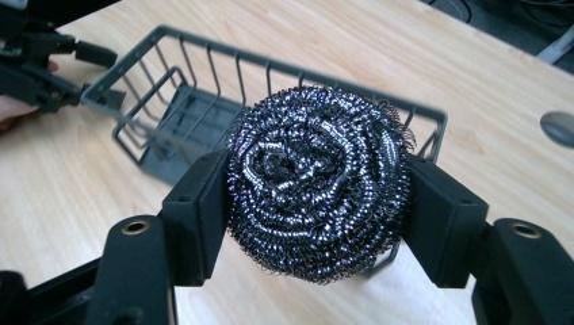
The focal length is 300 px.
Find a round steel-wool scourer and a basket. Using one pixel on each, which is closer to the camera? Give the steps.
Round steel-wool scourer: at (321, 141), depth: about 8.7 cm
Basket: at (228, 83), depth: about 34.7 cm
Depths: 8.7 < 34.7
Answer: round steel-wool scourer
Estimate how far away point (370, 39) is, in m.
0.381
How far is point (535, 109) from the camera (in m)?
0.318
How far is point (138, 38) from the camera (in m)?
0.392
